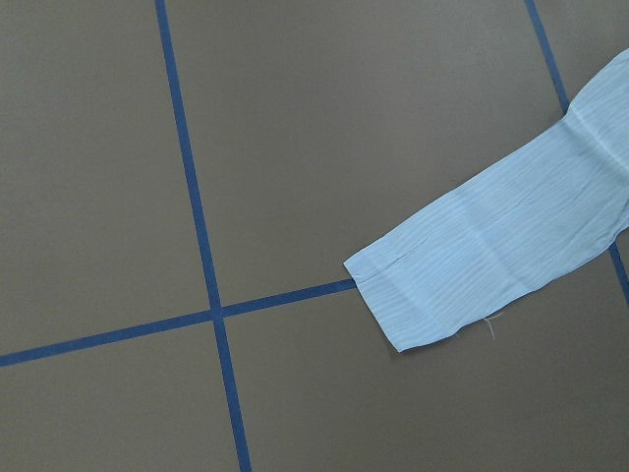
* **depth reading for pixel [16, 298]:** 42.1 cm
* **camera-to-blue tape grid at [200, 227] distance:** 44.3 cm
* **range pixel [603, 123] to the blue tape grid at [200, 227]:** 43.5 cm
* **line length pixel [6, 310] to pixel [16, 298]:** 1.3 cm
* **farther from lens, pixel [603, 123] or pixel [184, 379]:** pixel [603, 123]
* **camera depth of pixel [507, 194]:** 46.6 cm
